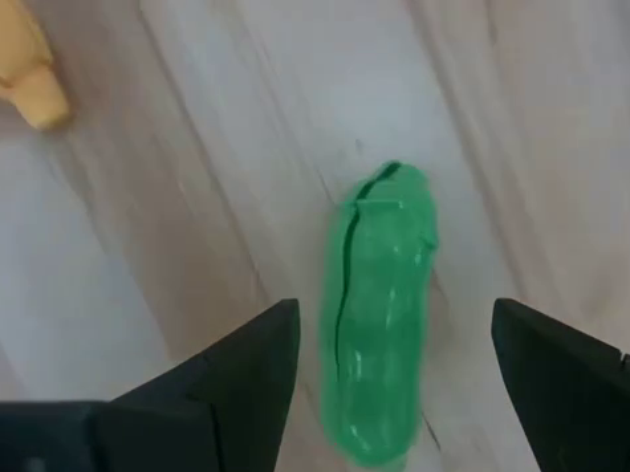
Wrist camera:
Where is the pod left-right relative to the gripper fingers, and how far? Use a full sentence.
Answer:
The left-right offset of the pod with respect to the end effector is 0.005 metres to the left.
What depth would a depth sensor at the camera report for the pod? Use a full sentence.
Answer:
Seen from the camera, the pod lies at a depth of 0.111 metres.
